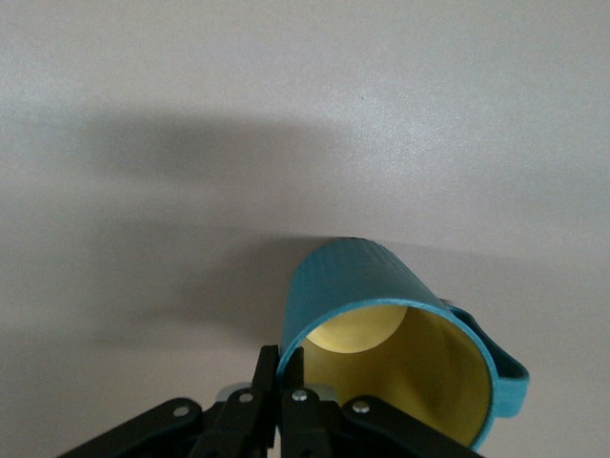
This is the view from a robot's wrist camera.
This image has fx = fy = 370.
Does the gap between the lens and point [254, 190] exceed 40 cm? -> no
Please tell me the depth of point [233, 406] as seen from the camera. Measure in centimeters. -> Somewhere near 11.2 cm.
Say which is nearer to the lens: point [319, 381] or point [29, 321]. -> That would be point [319, 381].
Report the depth value at point [330, 329]. Measure in centimeters. -> It's roughly 22.7 cm from the lens.
Depth reading at point [33, 121]? Measure in centimeters. -> Somewhere near 20.2 cm.
Range to point [272, 177]? Measure in centimeters. -> The depth is 20.9 cm.
Measure point [33, 121] to point [330, 329], straight line. Measure in centimeters. -> Straight line: 20.6 cm.
